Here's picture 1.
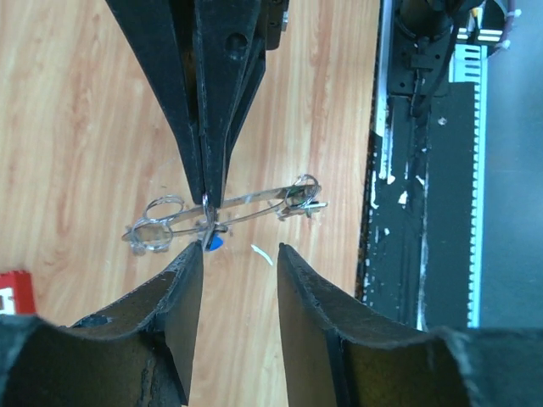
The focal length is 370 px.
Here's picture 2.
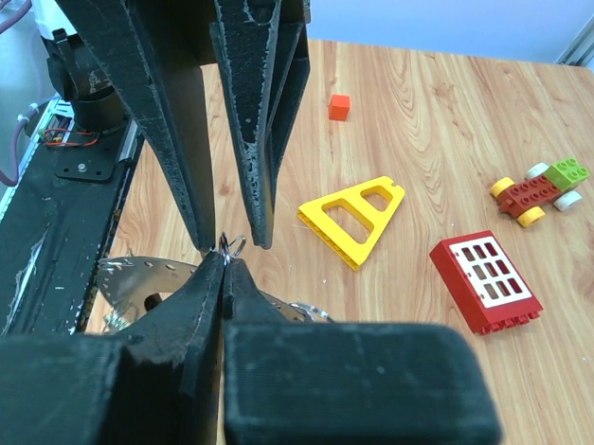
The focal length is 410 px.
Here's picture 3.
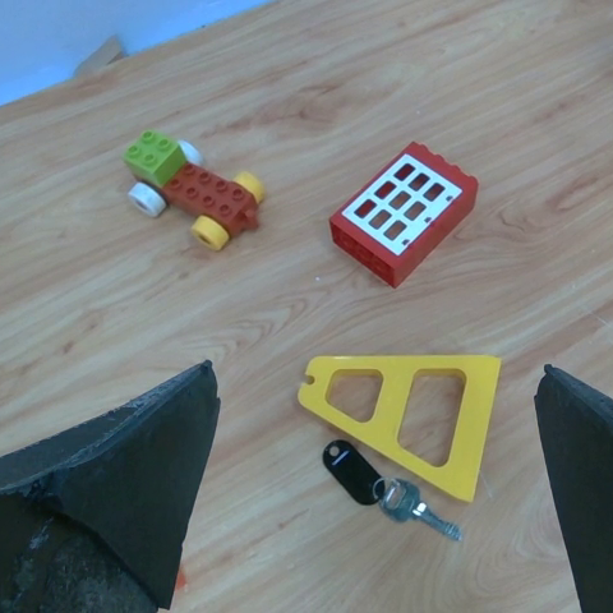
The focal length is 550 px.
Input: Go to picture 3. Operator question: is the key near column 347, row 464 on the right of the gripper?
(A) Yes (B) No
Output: (B)
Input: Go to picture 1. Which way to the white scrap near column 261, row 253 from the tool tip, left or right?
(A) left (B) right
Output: (B)
